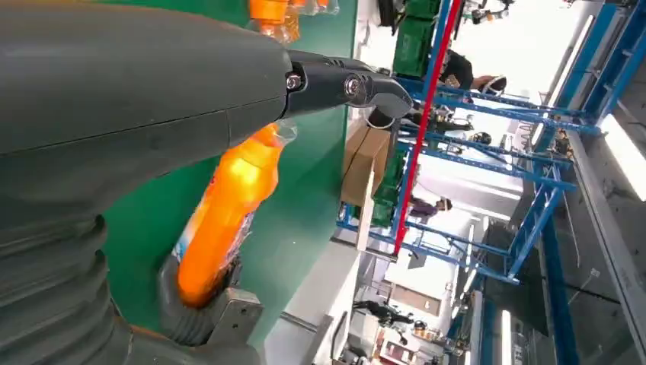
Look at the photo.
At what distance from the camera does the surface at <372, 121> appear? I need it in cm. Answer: Roughly 110.4 cm from the viewpoint.
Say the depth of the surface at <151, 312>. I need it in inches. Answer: It's about 18.2 in away.
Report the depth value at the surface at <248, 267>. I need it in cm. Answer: I'd estimate 70.2 cm.
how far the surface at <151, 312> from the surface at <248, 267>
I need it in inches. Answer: They're about 10.0 in apart.
